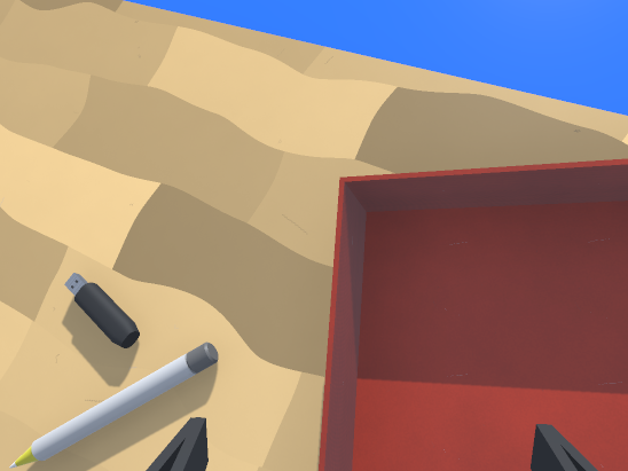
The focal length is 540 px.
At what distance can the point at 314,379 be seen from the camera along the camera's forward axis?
237mm

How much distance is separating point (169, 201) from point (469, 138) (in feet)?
0.52

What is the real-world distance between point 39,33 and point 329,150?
244 mm

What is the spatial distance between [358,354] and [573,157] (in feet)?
0.41

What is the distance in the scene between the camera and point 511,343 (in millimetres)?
211

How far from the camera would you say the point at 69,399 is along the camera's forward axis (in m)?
0.28

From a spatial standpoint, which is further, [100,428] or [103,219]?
[103,219]

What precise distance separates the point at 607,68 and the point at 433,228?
0.11m

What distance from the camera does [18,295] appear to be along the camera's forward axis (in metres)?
0.31

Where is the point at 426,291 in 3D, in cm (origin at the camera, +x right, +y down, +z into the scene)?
(4.8, 2.4, 22.9)

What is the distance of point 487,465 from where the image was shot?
201 millimetres

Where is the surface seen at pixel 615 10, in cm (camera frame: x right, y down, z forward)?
(13.8, -10.3, 24.2)

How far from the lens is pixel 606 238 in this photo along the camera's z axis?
0.691 feet

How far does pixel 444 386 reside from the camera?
0.704 ft

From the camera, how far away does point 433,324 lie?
0.22 m
